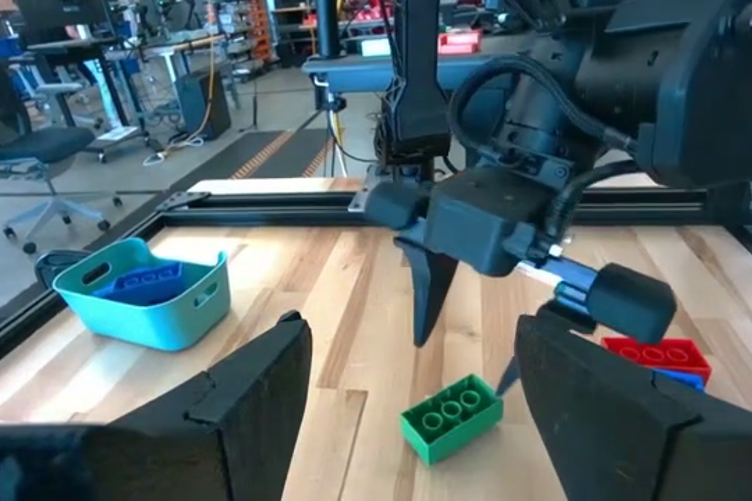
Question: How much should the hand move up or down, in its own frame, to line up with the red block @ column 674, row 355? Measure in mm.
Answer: Down: 123 mm.

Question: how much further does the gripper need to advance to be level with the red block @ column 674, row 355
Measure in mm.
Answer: Approx. 183 mm.

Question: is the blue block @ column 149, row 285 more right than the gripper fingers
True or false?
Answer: False.

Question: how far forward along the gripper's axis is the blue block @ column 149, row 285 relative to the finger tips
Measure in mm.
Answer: Approx. 300 mm.

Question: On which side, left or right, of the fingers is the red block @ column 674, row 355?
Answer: Right.

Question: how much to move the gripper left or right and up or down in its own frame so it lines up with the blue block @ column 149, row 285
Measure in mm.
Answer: Left: 228 mm, down: 121 mm.

